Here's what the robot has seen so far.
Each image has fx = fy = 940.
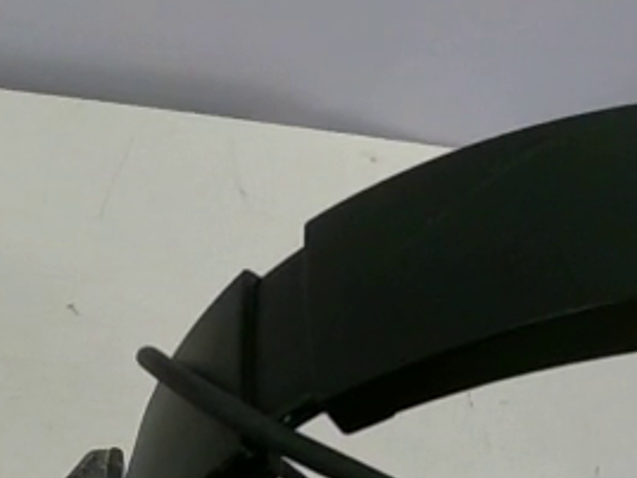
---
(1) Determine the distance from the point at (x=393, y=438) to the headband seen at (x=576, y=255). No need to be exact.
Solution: 63 centimeters
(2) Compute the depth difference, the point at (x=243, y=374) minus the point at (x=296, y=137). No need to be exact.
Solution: -69 centimeters
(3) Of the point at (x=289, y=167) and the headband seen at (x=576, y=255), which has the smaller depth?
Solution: the headband seen at (x=576, y=255)
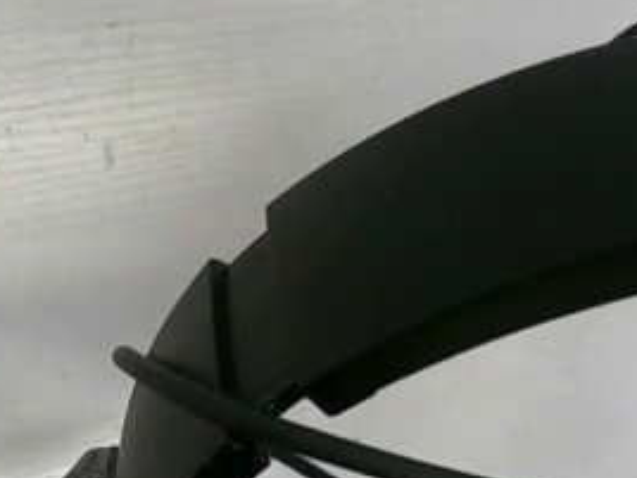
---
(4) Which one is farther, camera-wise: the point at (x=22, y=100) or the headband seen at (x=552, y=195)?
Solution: the point at (x=22, y=100)
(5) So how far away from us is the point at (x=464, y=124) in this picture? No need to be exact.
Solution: 8 centimeters
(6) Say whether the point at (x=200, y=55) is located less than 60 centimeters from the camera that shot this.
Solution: yes
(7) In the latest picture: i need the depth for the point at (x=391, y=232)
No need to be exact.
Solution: 8 centimeters
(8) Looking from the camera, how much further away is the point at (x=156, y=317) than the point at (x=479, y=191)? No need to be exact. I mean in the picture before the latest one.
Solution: 56 centimeters
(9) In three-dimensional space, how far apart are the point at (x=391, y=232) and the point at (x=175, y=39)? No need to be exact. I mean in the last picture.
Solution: 26 centimeters
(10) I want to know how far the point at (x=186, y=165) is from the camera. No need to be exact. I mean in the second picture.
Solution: 32 centimeters
